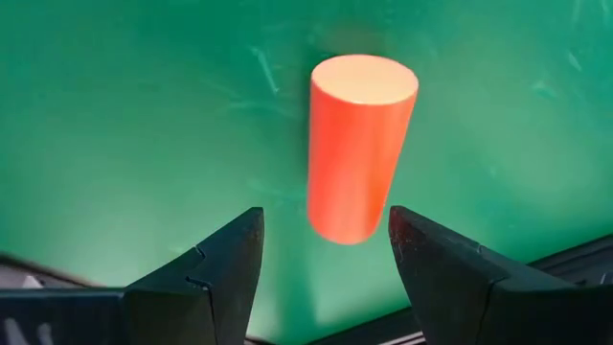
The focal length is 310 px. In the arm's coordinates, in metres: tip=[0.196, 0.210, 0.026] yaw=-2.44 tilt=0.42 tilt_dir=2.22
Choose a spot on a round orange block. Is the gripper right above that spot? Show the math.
Round orange block: at (359, 144)
Where the gripper would land: (334, 207)
Error right in the picture ≈ 0.005 m
Error up in the picture ≈ 0.028 m
Picture right, in the arm's axes = (cos(yaw), sin(yaw)) = (cos(-2.44), sin(-2.44)) = (-0.764, -0.645)
Picture up, in the arm's axes = (-sin(yaw), cos(yaw)) = (0.645, -0.764)
Move = error right × picture right + error up × picture up = 0.005 × (-0.764, -0.645) + 0.028 × (0.645, -0.764) = (0.014, -0.025) m
Target = tip + move = (0.196, 0.210) + (0.014, -0.025) = (0.210, 0.185) m
Length of the move = √(0.014² + (-0.025)²) = 0.029 m
Lined up (within 0.02 m)? 0.029 ≥ 0.02, so no
